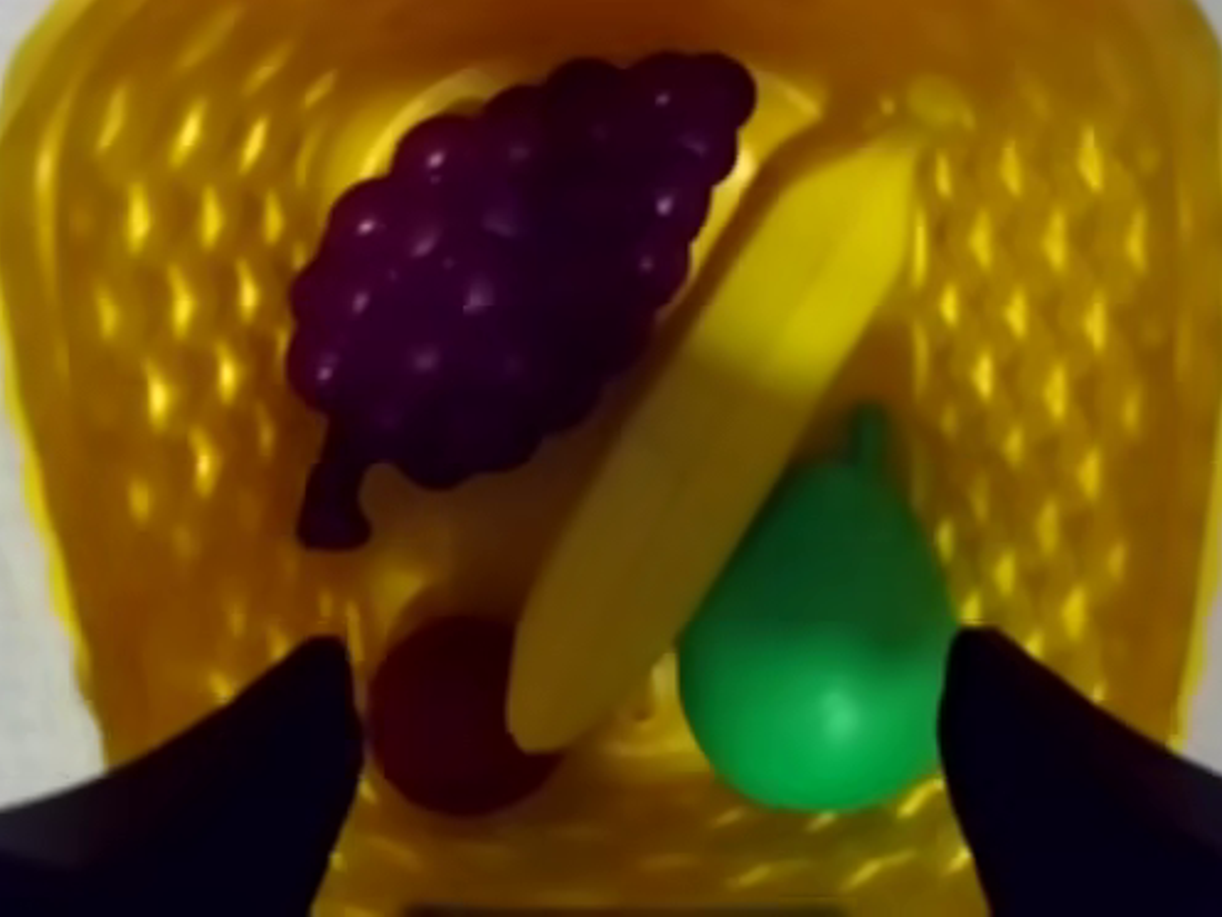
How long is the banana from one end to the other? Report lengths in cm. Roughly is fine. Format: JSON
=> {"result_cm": 15}
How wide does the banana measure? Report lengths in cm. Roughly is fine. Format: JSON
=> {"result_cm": 3}
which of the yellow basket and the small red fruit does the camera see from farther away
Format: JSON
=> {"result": "small red fruit"}
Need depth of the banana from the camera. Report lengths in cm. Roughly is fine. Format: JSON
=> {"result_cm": 19}
